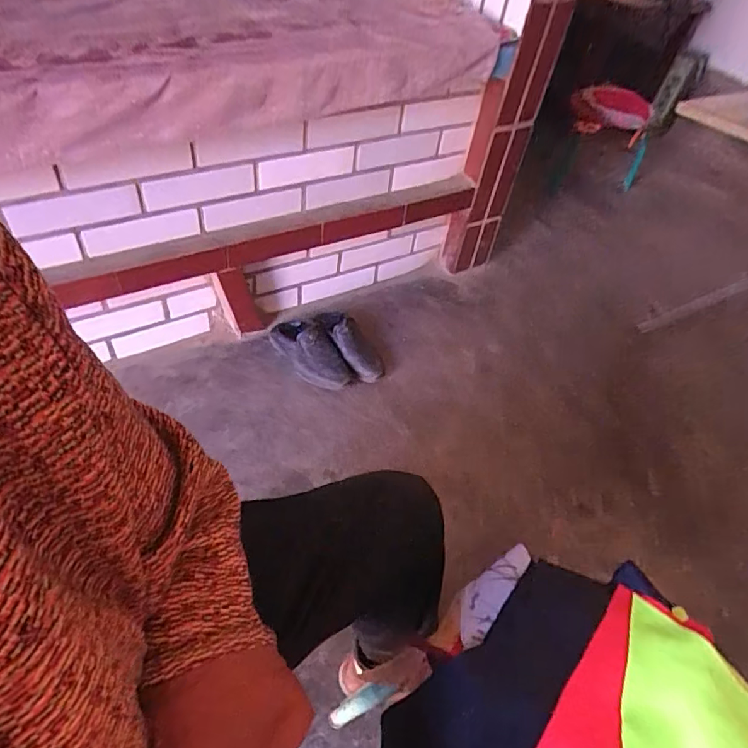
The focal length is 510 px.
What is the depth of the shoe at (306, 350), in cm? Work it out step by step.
Edges: (282, 322), (345, 387)
Physical size parallel to the image plane ≈ 21.8 cm
Apparent size = sqrt((345 - 282)^2 + (387 - 322)^2) = 91 px
Distance = focal length * physical size / apparent size = 510 * 21.8 / 91 = 122.2 cm
